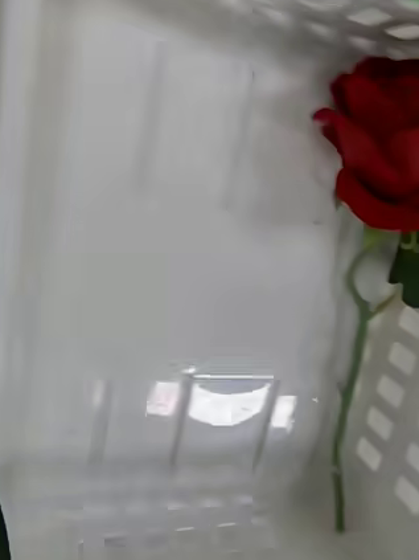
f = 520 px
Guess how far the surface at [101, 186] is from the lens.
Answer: 25.7 cm
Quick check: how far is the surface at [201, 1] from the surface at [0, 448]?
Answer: 25.6 cm
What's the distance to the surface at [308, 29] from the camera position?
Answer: 25.6 cm
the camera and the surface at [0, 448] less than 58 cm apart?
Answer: yes
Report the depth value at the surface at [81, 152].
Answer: 24.8 cm
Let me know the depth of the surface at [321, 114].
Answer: 26.5 cm
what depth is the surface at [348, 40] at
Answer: 26.4 cm
